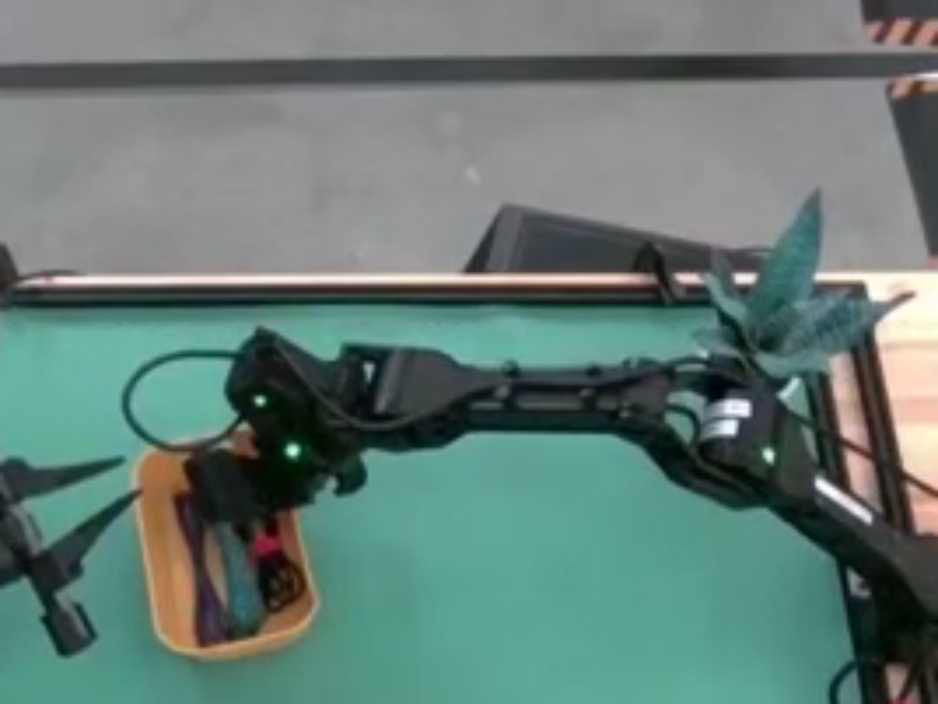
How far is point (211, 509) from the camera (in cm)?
88.9
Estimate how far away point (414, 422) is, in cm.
83.0
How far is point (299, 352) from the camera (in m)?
0.83
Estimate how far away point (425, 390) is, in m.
0.83
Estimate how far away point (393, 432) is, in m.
0.83
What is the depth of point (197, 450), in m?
0.90
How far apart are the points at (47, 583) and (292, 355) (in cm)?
23.9
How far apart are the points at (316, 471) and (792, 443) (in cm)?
36.4
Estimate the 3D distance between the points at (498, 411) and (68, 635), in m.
0.34
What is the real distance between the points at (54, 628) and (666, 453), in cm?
43.7
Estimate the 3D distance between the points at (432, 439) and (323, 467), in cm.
11.1
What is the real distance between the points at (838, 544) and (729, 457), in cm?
15.1
